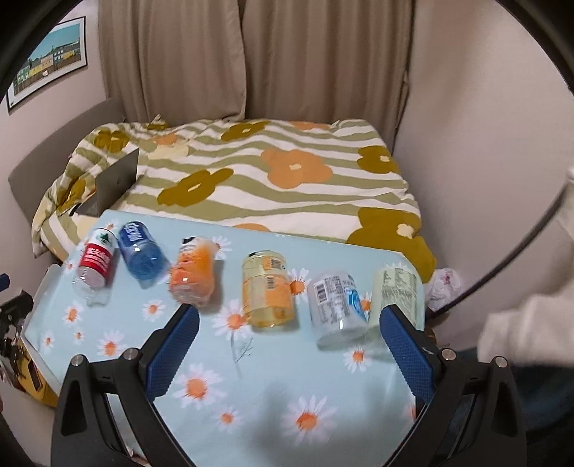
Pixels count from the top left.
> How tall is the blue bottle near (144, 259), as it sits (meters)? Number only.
0.062
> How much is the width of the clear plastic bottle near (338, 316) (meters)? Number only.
0.058
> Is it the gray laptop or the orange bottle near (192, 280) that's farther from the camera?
gray laptop
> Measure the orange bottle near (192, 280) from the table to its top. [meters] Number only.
0.059
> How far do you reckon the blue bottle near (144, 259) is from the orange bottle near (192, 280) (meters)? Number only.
0.107
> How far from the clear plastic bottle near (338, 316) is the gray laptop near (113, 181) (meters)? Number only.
0.968
